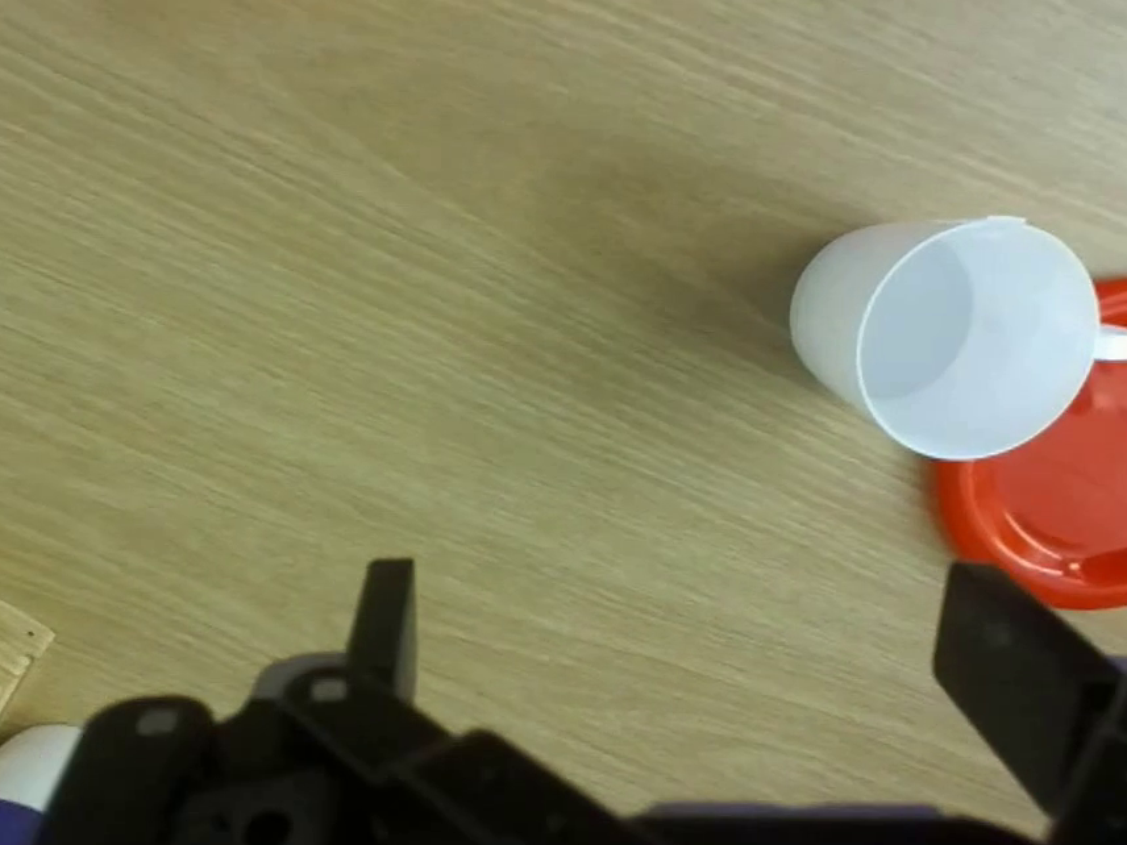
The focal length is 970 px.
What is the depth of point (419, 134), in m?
0.361
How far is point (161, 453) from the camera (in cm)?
39.7
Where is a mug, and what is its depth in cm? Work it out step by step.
Position in the image: (1018, 344)
Endpoints: (797, 351), (1103, 330)
Size in the image = √((1103 − 797)² + (351 − 330)²) = 307 px
True size ≈ 10.0 cm
Depth = focal length × true size / size in the image = 970 × 10.0 / 307 = 31.6 cm
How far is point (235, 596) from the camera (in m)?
0.415
